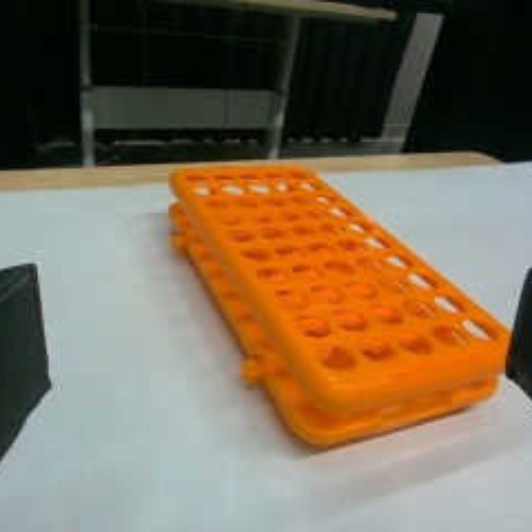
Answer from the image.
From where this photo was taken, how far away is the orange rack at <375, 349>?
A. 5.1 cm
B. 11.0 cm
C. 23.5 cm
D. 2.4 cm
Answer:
C. 23.5 cm
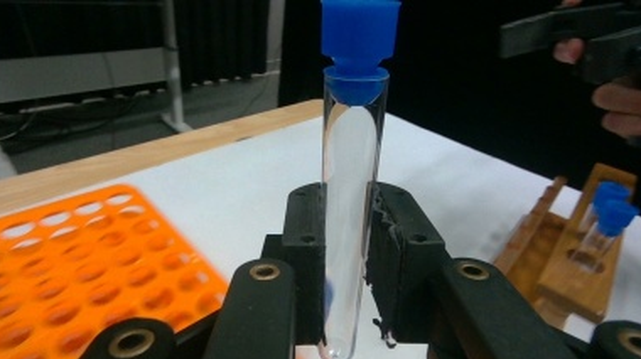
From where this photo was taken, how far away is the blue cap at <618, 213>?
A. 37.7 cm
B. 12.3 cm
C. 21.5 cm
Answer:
C. 21.5 cm
